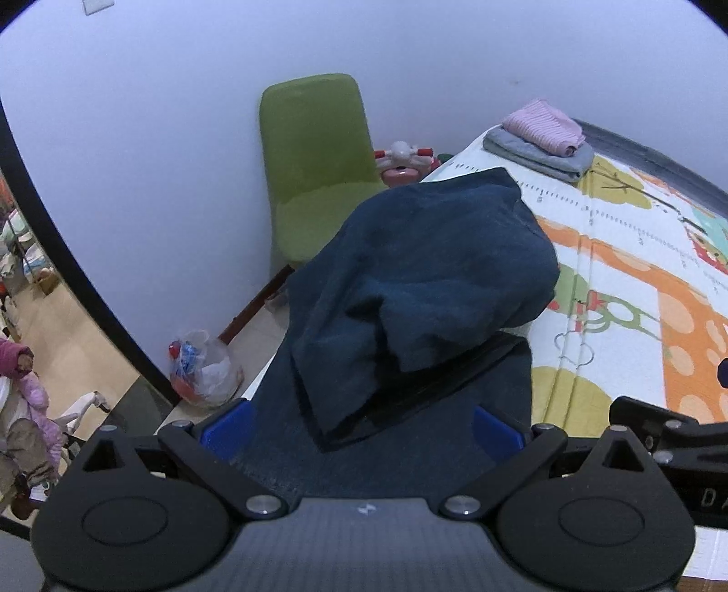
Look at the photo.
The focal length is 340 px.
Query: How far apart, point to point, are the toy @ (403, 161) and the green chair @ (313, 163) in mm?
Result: 520 millimetres
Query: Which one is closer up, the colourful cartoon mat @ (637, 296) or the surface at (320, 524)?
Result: The surface at (320, 524)
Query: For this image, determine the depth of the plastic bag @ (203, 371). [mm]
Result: 980 millimetres
